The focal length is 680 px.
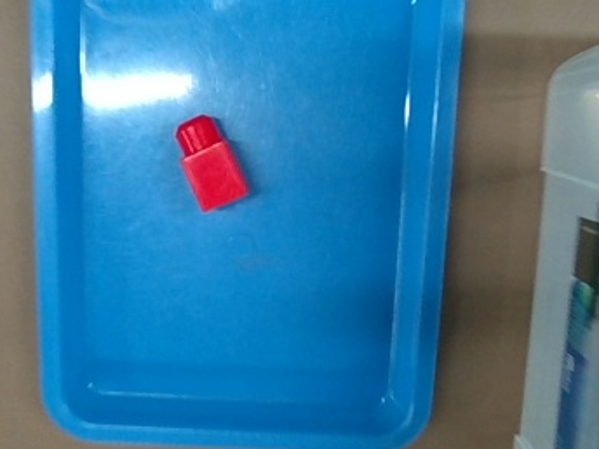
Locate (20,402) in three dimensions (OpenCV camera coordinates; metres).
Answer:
(-0.202, 0.129, 0.470)

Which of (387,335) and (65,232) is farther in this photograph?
(387,335)

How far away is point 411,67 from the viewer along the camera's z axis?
44.3 centimetres

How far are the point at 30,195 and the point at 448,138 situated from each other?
0.911ft

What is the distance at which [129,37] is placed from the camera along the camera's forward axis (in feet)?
1.427

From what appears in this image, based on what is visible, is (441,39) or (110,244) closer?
(441,39)

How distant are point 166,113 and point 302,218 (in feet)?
0.373

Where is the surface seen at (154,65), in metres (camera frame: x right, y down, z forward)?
(-0.095, -0.103, 0.438)

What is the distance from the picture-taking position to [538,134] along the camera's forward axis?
45.7 cm

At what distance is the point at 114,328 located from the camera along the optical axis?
0.463 metres

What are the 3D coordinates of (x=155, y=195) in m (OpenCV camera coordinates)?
(-0.097, -0.019, 0.451)

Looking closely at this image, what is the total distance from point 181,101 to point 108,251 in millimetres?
113

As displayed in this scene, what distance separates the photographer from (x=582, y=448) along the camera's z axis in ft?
1.062

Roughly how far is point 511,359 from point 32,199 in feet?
1.147

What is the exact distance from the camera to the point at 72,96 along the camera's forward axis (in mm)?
432

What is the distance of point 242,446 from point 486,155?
0.837 ft

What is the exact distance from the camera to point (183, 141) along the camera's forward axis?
42.3 cm

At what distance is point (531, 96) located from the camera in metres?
0.453

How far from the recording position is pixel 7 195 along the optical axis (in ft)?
1.470

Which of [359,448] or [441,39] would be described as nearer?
[441,39]

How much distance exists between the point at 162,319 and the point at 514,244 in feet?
0.809
